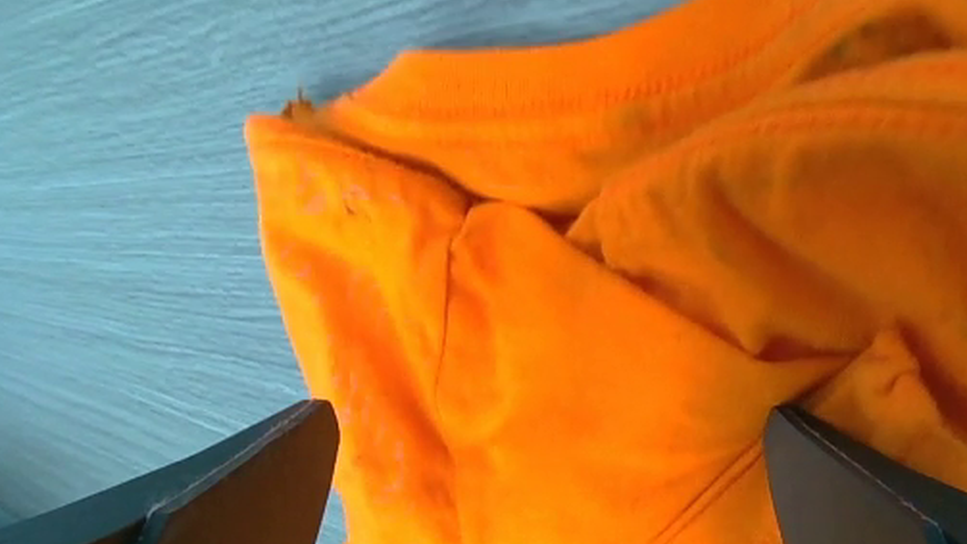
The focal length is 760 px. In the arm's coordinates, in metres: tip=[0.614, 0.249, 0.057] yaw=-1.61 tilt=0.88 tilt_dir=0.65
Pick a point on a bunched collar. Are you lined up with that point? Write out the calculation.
Bunched collar: pixel (712, 150)
Going straight down, the gripper lands at: (575, 399)
Error right in the image ≈ 0.029 m
Error up in the image ≈ 0.051 m
Image right, in the arm's axes = (cos(yaw), sin(yaw)) = (cos(-1.61), sin(-1.61)) = (-0.039, -0.999)
Image up, in the arm's axes = (-sin(yaw), cos(yaw)) = (0.999, -0.039)
Move = error right · image right + error up · image up = 0.029 · (-0.039, -0.999) + 0.051 · (0.999, -0.039) = (0.050, -0.031) m
New position = tip + move = (0.614, 0.249) + (0.050, -0.031) = (0.664, 0.218) m
Distance to move = √(0.050² + (-0.031)²) = 0.059 m
Lined up (within 0.02 m)? 0.059 ≥ 0.02, so no
